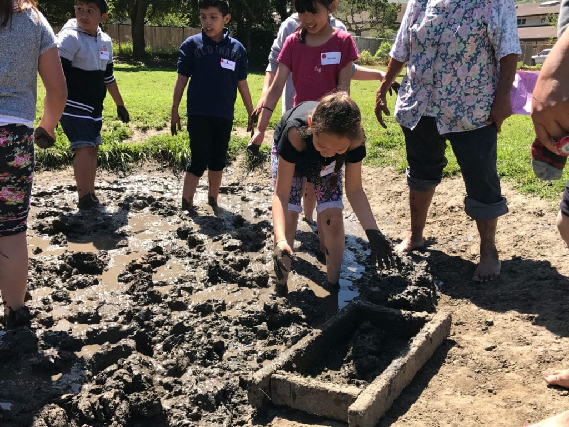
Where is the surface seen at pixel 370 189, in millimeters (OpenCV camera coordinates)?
(1013, -277, 6469)

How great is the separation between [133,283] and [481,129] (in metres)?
2.82

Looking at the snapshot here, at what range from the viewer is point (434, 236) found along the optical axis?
17.3 ft

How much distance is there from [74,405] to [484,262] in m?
3.05

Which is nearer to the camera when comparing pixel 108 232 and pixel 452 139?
pixel 452 139

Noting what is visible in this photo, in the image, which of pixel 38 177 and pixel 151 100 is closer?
pixel 38 177

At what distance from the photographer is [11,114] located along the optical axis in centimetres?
312

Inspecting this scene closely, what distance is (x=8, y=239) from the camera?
3332 millimetres

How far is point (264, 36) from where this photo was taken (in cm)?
2969

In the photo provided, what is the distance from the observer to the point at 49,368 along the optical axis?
3160mm

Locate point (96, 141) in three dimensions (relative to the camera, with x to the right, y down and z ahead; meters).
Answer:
(-2.00, -0.76, 5.86)

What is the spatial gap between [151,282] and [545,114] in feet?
9.97

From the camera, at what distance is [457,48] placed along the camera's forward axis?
389cm

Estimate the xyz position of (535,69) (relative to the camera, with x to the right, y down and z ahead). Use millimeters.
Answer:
(12621, -7210, 27688)

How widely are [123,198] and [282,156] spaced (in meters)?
2.97

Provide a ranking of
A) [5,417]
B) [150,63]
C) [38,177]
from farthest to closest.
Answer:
[150,63] → [38,177] → [5,417]

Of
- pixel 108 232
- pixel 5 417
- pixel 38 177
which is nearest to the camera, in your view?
pixel 5 417

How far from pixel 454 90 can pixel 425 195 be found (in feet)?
3.34

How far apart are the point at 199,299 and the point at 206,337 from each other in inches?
24.5

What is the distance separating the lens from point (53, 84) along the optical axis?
3.35 metres

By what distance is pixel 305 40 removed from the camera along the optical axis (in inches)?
178

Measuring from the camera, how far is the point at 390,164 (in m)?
6.87
